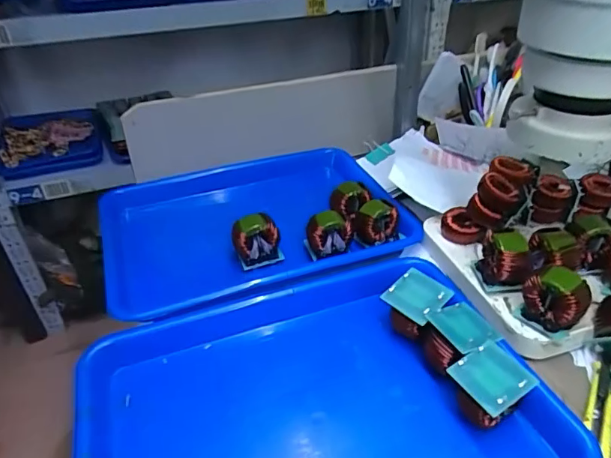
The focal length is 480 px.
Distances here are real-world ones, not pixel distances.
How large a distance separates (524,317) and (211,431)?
0.913 feet

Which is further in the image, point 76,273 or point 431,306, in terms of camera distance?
point 76,273

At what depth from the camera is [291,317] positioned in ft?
1.50

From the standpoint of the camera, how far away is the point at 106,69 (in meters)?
1.23

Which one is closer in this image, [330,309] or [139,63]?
[330,309]

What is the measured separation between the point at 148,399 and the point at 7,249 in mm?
1138

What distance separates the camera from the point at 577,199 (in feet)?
1.64

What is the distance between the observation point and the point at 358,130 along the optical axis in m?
0.70

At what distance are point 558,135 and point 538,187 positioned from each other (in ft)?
0.54

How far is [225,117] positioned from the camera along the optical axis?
0.64 meters

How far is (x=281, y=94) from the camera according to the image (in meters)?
0.65

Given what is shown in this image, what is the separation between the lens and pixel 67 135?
1391mm

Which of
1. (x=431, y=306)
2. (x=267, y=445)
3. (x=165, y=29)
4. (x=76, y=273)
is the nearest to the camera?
(x=267, y=445)

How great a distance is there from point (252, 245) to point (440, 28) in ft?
3.73

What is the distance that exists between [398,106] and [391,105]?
1.2 centimetres

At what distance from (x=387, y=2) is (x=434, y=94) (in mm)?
691

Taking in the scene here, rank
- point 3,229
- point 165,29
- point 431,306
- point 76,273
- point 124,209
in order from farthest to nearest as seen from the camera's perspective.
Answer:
point 76,273 > point 3,229 > point 165,29 > point 124,209 > point 431,306

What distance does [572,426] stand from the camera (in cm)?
32.3

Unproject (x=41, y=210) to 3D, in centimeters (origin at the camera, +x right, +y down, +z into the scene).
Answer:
(-94.1, -6.7, 175.1)

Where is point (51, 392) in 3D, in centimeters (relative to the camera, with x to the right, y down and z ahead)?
(-69.9, 45.1, 134.2)

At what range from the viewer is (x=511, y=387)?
1.078 ft

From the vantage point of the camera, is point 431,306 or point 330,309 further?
point 330,309

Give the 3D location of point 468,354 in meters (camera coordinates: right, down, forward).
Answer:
(0.124, 0.095, 0.356)
